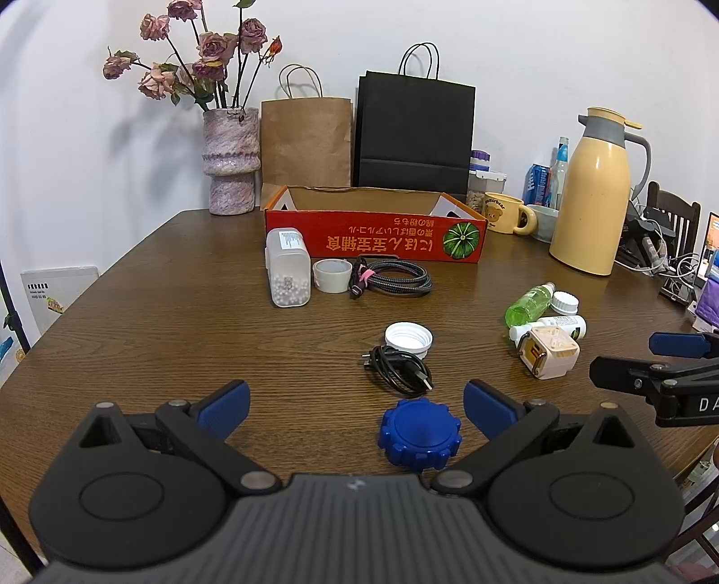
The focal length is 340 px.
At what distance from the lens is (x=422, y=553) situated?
0.132 ft

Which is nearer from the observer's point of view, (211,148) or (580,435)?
(580,435)

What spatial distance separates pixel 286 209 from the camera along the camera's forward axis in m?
0.584

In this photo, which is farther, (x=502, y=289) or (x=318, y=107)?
(x=318, y=107)

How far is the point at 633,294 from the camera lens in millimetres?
449

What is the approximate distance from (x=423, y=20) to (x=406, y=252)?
0.644 metres

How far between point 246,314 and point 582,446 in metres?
0.322

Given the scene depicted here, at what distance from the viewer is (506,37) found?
0.630m

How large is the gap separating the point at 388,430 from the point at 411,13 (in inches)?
35.14

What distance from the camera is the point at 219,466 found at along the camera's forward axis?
0.202 feet

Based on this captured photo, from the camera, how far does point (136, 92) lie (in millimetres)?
598

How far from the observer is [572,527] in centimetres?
3.9

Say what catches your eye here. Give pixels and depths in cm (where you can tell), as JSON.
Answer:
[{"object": "mug", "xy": [505, 219], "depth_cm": 67.6}, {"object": "vase", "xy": [231, 165], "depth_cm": 62.6}, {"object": "blue ridged cap", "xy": [420, 433], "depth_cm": 19.1}, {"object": "yellow thermos", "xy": [592, 192], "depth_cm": 45.9}, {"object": "open red cardboard box", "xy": [375, 240], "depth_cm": 47.1}, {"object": "coiled black cable", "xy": [398, 368]}]

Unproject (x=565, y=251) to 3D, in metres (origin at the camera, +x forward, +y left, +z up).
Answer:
(0.533, -0.386, 0.090)

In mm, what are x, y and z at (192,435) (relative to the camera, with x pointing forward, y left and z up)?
(73, 42, -34)

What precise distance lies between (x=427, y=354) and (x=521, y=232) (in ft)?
1.702

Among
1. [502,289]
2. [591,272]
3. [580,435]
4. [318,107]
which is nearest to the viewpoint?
[580,435]

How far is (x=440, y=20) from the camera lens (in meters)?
0.608
